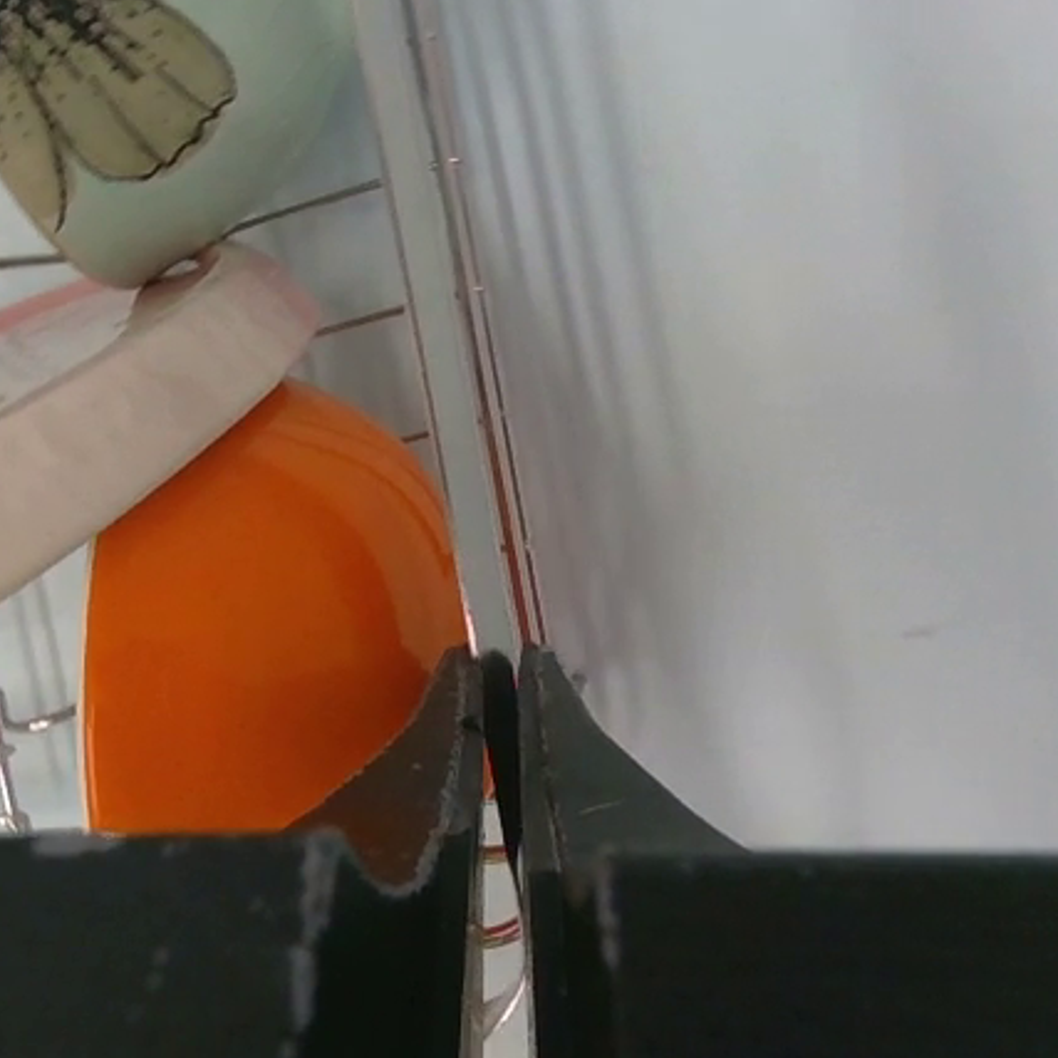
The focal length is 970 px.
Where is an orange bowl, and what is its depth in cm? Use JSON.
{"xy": [273, 610], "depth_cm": 14.7}
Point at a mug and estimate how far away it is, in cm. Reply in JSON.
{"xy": [142, 92], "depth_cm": 16.2}
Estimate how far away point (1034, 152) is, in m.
0.201
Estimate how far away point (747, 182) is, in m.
0.220
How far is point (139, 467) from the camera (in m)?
0.140
